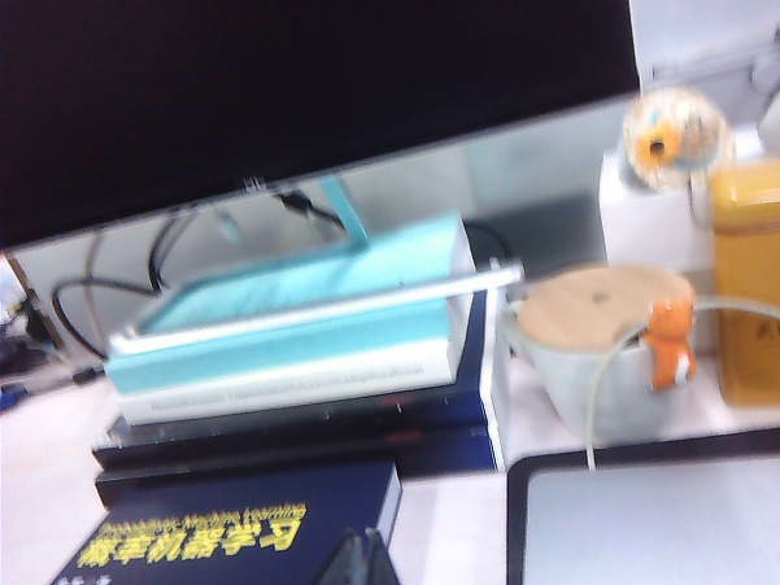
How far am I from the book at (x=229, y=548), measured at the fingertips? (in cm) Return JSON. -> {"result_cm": 28.0}
